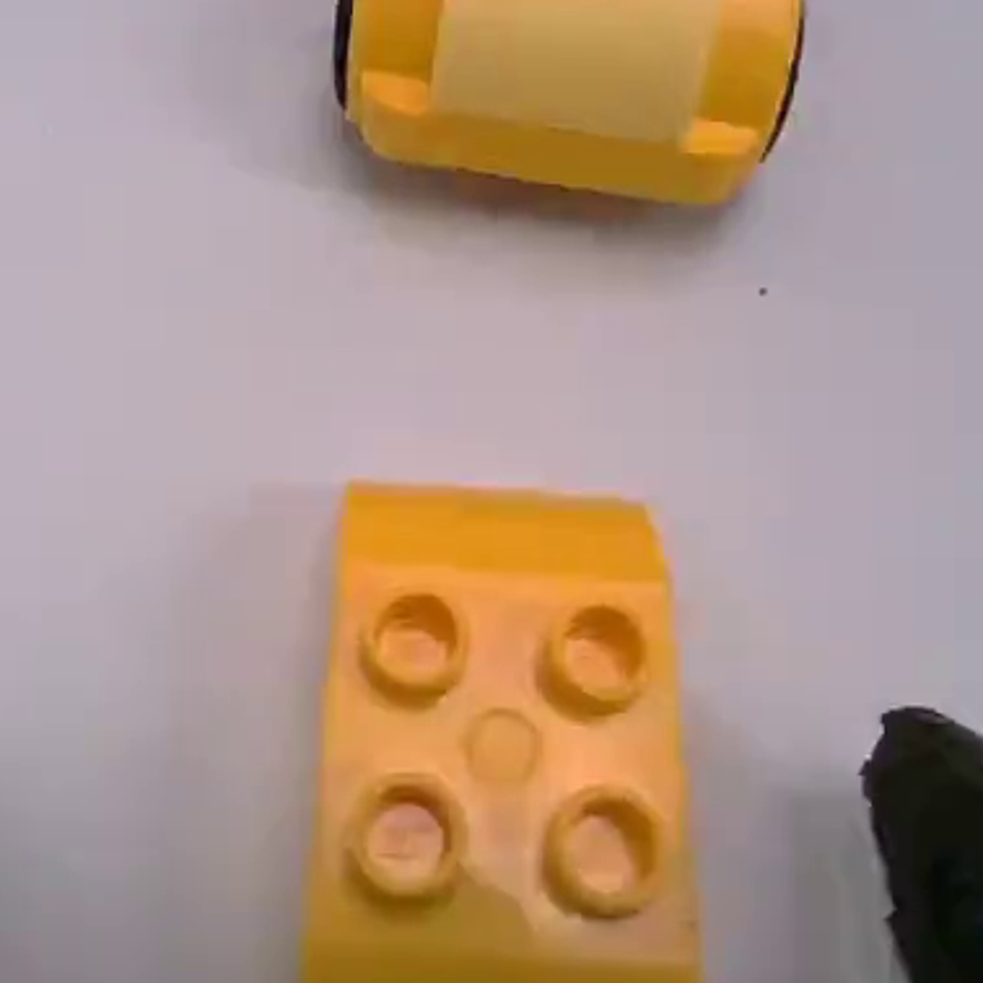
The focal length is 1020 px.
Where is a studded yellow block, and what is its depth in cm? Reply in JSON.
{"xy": [504, 870], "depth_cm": 8.0}
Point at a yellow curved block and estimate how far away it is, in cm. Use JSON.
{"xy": [571, 1], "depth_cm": 11.5}
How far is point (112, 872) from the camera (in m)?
0.099
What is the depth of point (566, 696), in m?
0.086
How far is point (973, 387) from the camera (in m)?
0.133
